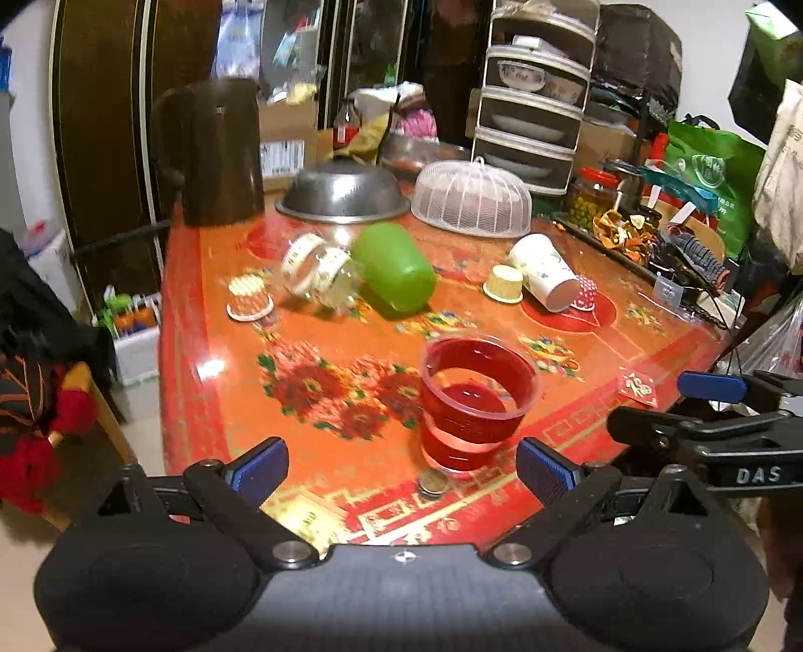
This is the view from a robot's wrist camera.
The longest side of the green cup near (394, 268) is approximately 0.102 m.
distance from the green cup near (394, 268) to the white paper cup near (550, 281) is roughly 0.178 m
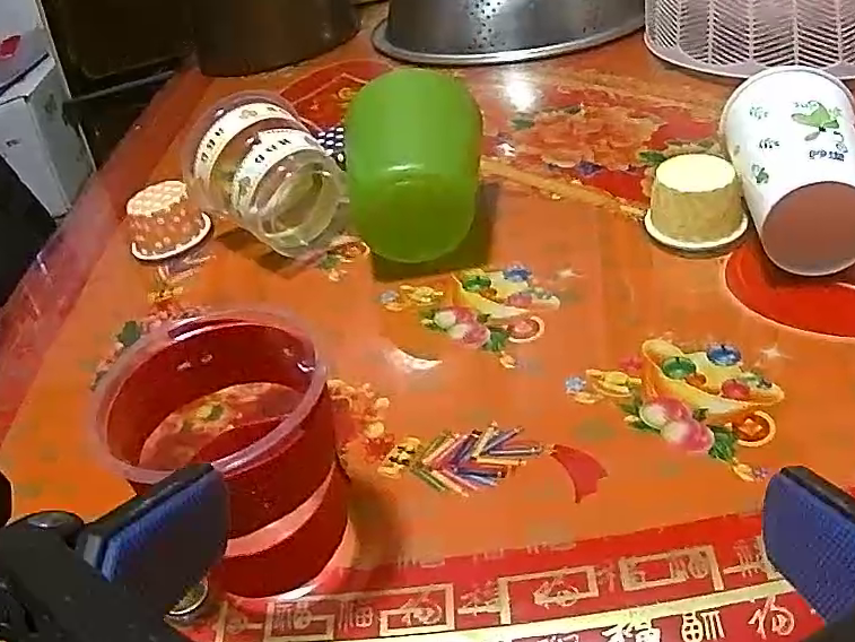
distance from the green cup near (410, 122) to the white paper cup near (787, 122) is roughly 0.173 m
